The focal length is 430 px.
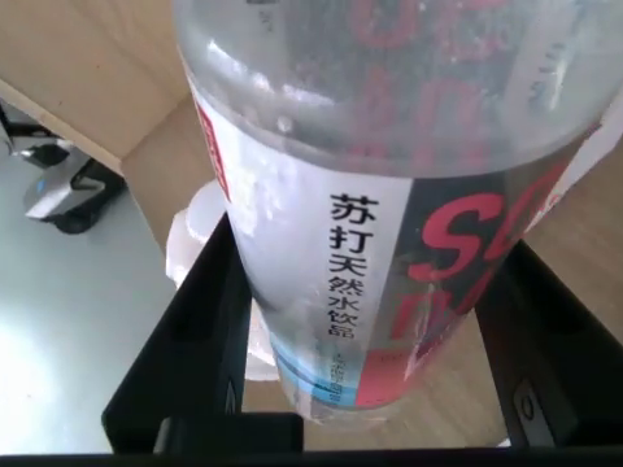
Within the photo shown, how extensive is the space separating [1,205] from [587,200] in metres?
2.71

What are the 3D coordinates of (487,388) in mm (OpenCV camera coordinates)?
(124, 109, 296)

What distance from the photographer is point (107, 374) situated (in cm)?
147.2

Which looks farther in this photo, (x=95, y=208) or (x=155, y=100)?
(x=95, y=208)

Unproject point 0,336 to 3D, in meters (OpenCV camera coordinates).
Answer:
(-1.311, 0.436, 1.803)

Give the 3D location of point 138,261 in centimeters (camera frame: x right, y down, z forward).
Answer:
(-66.6, 10.7, 164.7)

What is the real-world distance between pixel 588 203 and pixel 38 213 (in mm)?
1904

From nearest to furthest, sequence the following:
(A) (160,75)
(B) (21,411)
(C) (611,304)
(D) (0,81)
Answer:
(C) (611,304)
(D) (0,81)
(A) (160,75)
(B) (21,411)

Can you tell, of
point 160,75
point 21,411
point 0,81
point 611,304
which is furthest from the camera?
point 21,411

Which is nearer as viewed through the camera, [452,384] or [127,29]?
[452,384]

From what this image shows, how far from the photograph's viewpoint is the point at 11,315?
72.21 inches

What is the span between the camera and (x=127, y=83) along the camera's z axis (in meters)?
0.55

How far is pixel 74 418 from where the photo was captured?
1453 mm

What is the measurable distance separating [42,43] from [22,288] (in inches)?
69.41

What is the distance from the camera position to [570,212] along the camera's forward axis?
324 mm

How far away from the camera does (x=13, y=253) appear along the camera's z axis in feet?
6.68

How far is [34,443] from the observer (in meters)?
1.49

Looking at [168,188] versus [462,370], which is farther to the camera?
[168,188]

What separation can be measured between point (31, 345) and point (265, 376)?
1.76m

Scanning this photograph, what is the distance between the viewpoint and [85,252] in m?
1.80

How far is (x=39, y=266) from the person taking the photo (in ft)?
6.23

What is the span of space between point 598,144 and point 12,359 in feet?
6.80

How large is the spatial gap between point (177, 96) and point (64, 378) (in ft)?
4.54
